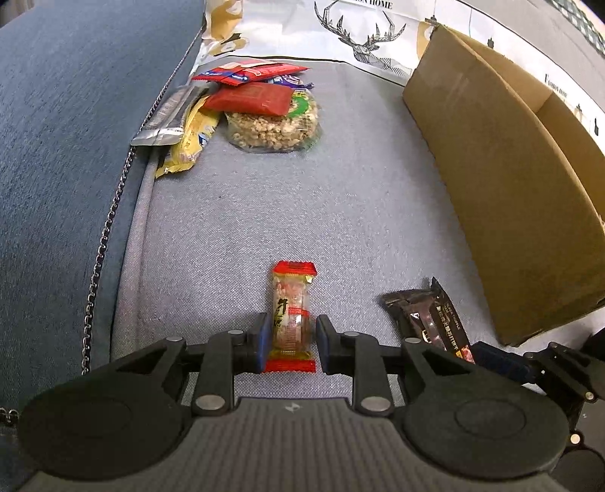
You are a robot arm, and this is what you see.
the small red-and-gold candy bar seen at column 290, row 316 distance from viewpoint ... 147 mm.
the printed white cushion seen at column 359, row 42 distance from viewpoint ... 400 mm.
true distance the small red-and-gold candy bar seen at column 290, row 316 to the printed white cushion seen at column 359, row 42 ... 504 mm.
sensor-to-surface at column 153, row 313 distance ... 160 mm.
